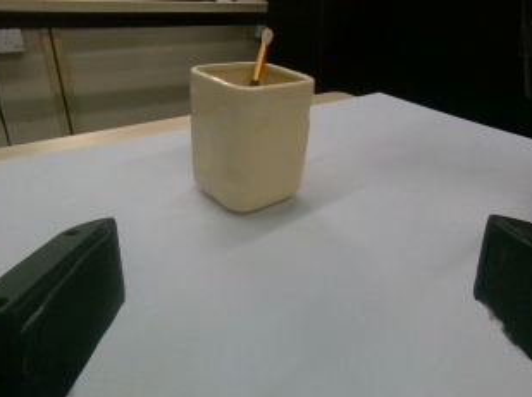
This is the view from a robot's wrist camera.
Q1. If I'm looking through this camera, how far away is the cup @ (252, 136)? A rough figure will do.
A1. It's about 27cm away.

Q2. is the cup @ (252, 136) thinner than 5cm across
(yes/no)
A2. no

